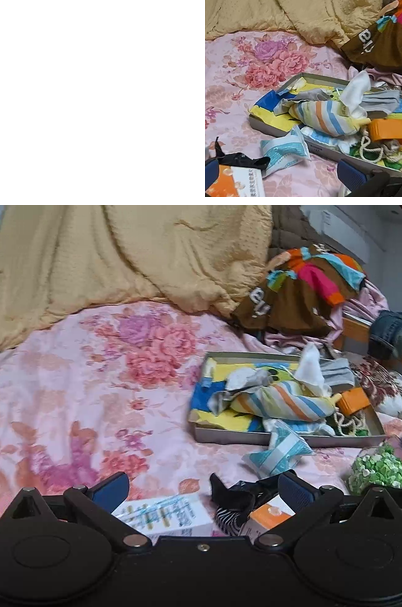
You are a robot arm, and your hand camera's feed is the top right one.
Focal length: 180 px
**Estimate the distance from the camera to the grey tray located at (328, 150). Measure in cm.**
approx. 31.0 centimeters

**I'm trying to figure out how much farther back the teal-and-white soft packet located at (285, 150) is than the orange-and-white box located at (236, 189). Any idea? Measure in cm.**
approx. 7.9 centimeters

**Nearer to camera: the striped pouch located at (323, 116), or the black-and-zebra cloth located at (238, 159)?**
the black-and-zebra cloth

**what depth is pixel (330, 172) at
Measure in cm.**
approx. 28.8 centimeters

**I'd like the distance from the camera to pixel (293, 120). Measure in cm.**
approx. 42.5 centimeters

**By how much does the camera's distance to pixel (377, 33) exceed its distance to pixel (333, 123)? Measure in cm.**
approx. 34.2 centimeters

